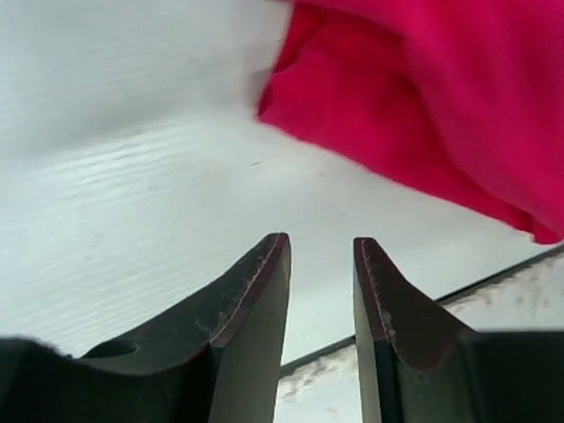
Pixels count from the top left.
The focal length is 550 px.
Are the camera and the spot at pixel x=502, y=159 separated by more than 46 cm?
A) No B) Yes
A

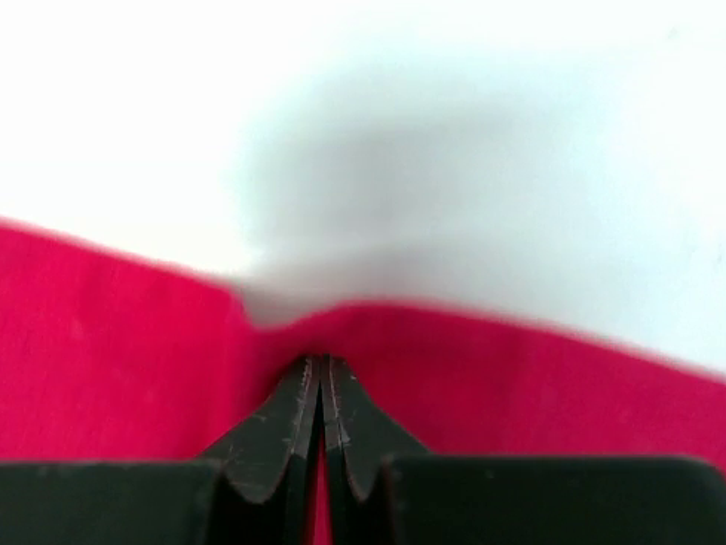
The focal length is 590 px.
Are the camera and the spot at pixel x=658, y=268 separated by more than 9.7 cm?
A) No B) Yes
B

